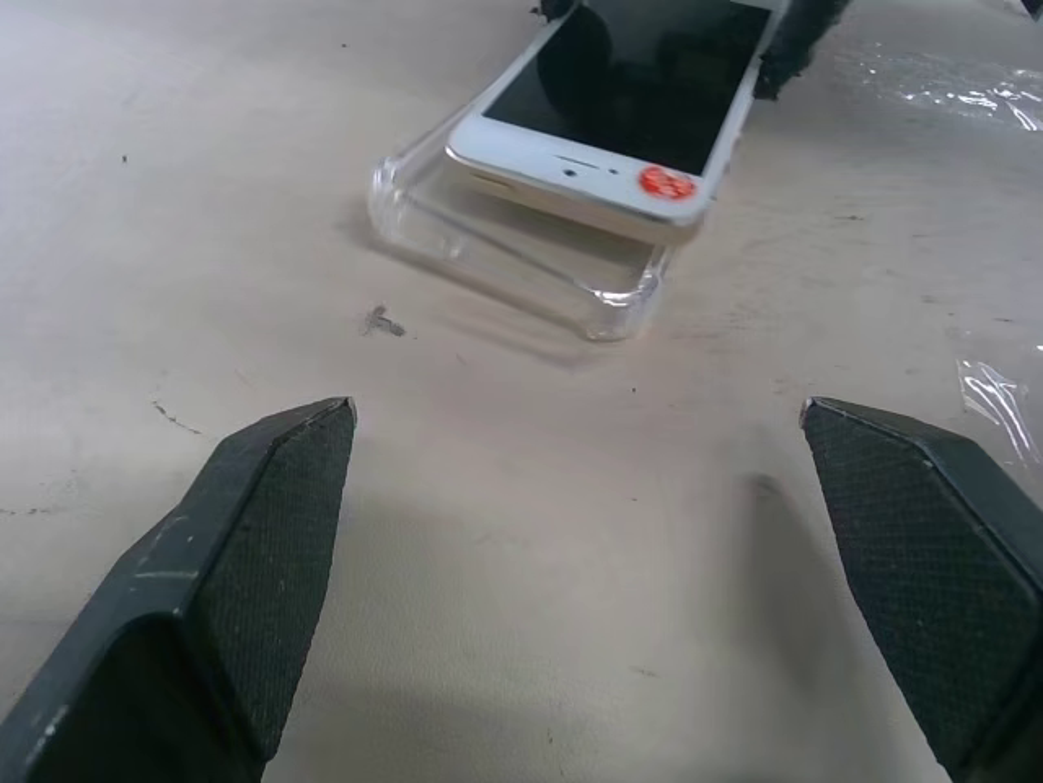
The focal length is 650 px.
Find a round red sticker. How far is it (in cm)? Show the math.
Pixel: (667, 181)
Opposite edges: (639, 173), (686, 196)
Size in pixels = √((686 − 639)² + (196 − 173)²) = 52 px
Physical size ≈ 1.0 cm
Distance = focal length × physical size ÷ size in pixels = 650 × 1.0 ÷ 52 = 12.5 cm
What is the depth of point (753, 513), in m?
0.100
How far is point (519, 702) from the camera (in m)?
0.081
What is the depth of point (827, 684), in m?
0.084
